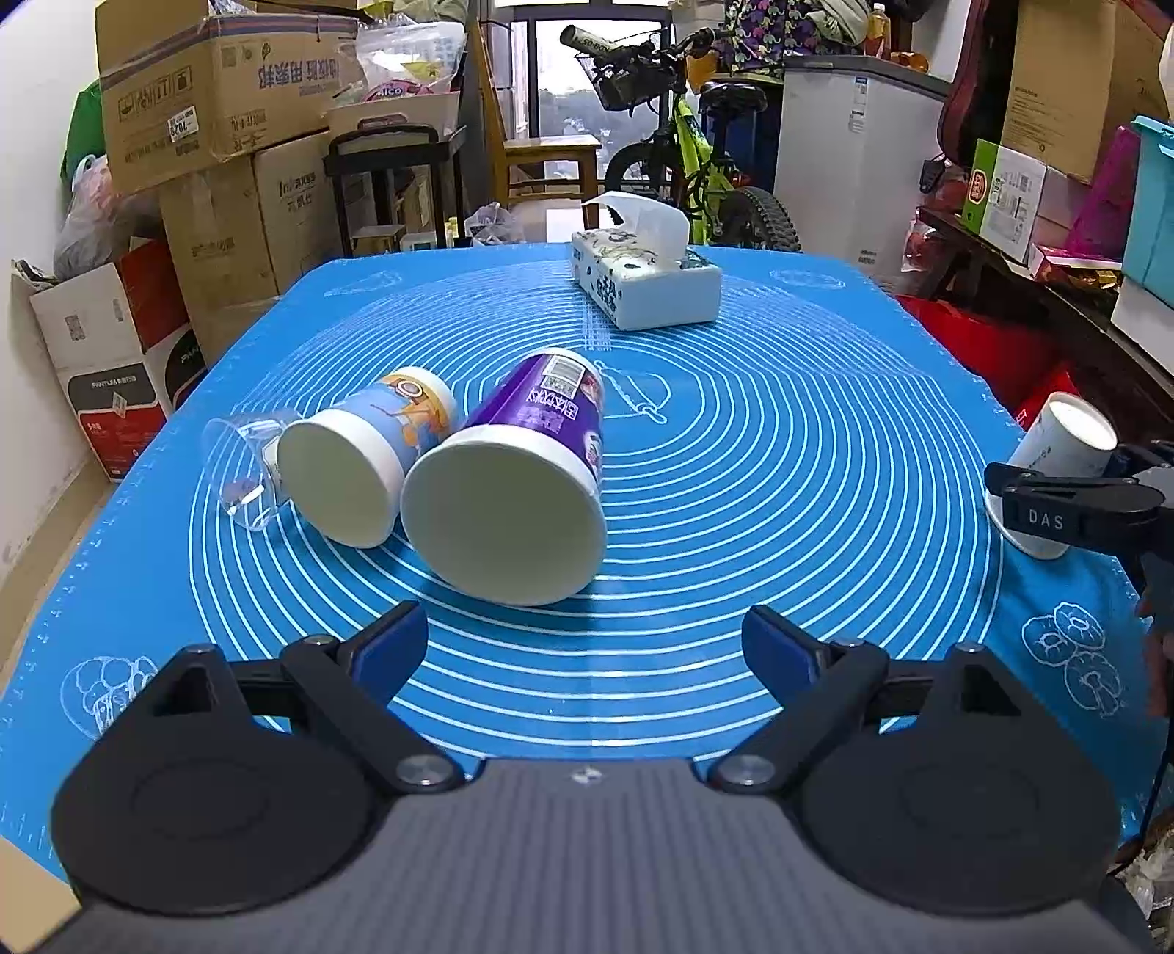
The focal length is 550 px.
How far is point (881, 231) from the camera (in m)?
1.198
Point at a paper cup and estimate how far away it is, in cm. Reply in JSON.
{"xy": [503, 514], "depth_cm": 19.8}
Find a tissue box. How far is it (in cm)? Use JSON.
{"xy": [637, 293], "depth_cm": 39.9}
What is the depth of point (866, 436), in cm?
32.1
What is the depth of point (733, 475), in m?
0.291
